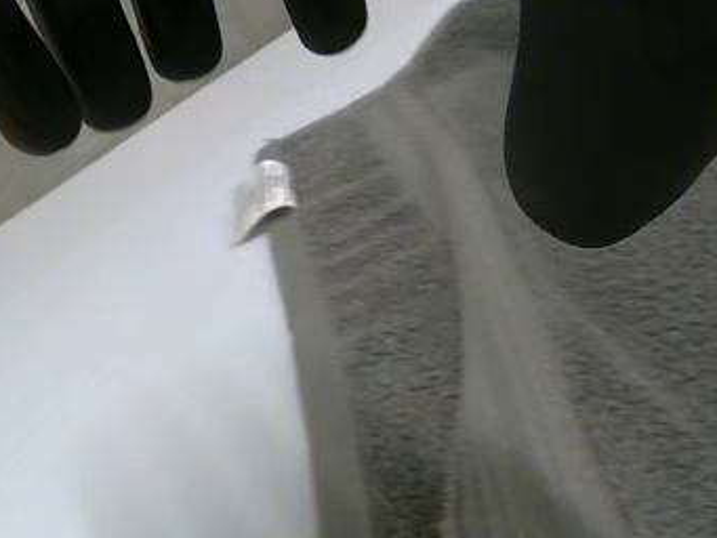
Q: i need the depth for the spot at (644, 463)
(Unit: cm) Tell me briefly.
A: Looks like 25.9 centimeters.
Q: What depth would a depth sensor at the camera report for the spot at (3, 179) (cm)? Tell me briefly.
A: Approximately 68.0 centimeters.
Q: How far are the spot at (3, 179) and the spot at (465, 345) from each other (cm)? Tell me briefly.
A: Close to 50.8 centimeters.
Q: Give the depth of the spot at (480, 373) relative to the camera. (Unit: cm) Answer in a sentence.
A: The depth is 31.0 centimeters.
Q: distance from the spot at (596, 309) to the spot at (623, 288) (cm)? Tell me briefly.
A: Just about 1.3 centimeters.
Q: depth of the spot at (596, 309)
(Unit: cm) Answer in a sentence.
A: It's about 30.9 centimeters away.
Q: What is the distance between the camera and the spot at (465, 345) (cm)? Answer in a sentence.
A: The depth is 32.3 centimeters.
